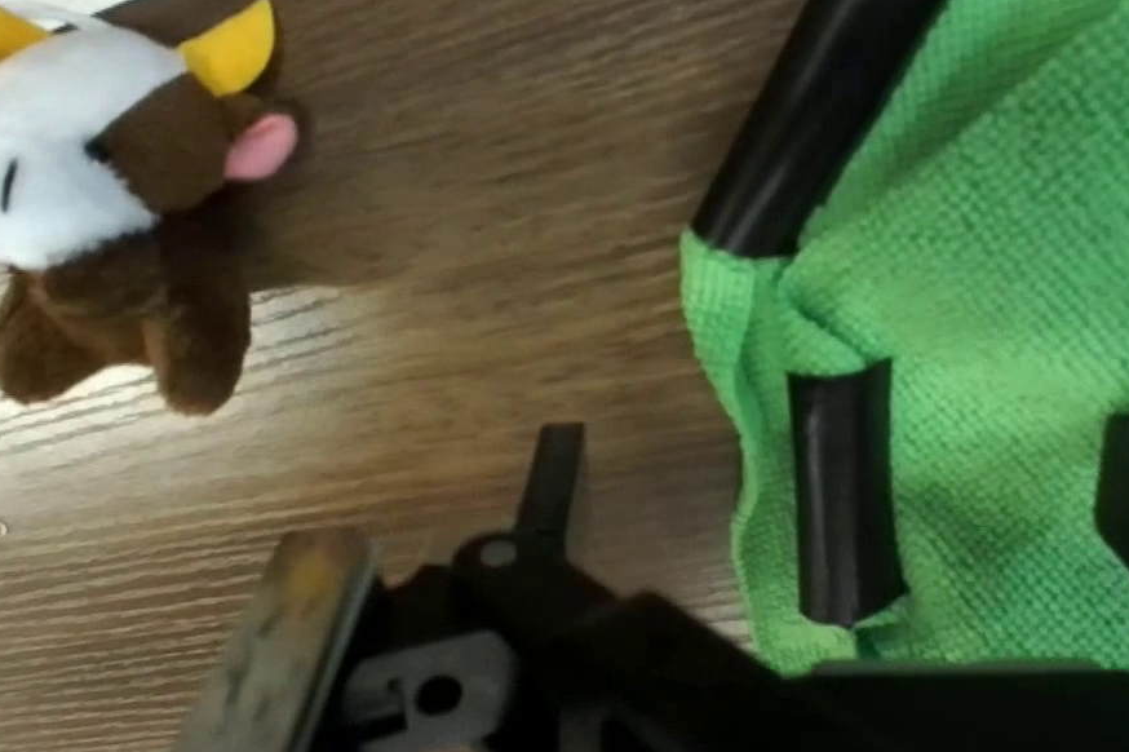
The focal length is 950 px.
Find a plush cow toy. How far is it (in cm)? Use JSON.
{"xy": [110, 124], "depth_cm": 14.8}
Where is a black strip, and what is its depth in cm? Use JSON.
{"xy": [873, 8], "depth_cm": 13.4}
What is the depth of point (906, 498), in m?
0.171
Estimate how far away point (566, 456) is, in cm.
14.0
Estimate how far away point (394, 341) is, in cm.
18.6
